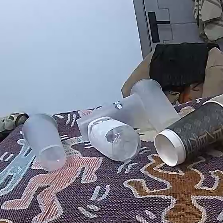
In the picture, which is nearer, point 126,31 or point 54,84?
point 126,31

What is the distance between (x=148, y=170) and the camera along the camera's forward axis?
1.331ft

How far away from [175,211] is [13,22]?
6.602ft

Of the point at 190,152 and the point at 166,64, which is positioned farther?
the point at 166,64

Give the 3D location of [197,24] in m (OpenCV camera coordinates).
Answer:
(0.631, -0.677, 1.699)

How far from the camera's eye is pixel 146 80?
0.64 metres

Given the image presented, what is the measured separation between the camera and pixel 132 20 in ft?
5.81

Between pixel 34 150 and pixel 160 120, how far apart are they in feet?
0.88

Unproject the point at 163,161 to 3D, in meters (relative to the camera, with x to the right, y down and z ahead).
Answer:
(0.092, 0.086, 0.422)

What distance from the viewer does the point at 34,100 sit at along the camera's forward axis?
2.06m

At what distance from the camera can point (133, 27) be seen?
178.6cm

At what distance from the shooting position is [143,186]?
1.194 feet

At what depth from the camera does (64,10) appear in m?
1.80

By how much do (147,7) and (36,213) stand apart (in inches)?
67.60

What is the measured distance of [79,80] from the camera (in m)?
1.96

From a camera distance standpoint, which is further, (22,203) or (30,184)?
(30,184)

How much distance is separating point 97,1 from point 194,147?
1.66 m
